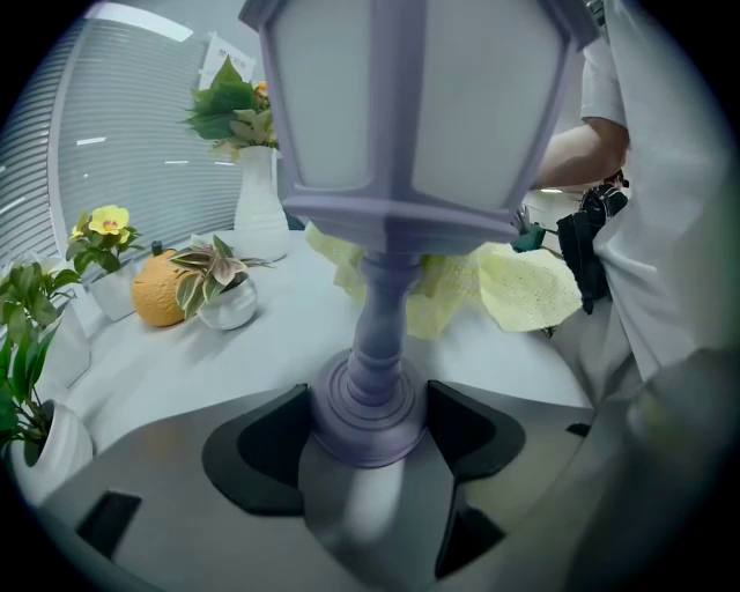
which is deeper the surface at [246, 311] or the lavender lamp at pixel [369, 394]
surface at [246, 311]
